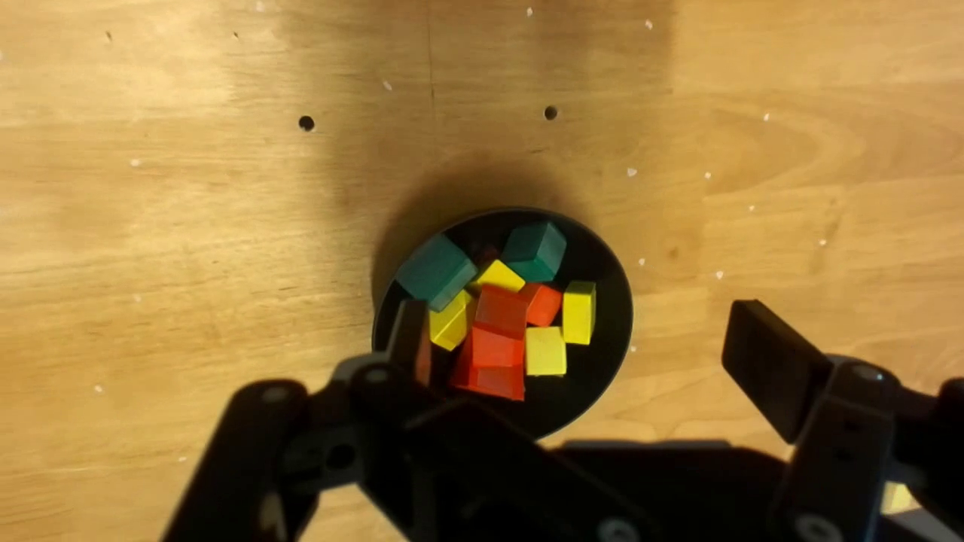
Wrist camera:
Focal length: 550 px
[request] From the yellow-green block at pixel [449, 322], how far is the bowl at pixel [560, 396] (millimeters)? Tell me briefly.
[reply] 102 mm or so.
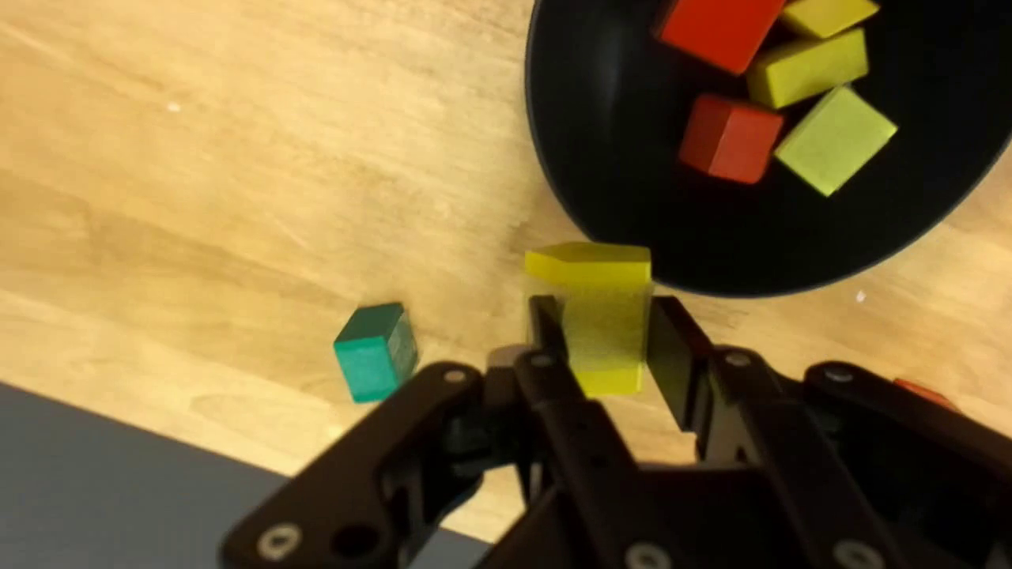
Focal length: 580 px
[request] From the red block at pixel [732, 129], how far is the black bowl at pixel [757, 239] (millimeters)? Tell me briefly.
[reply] 50 mm or so.
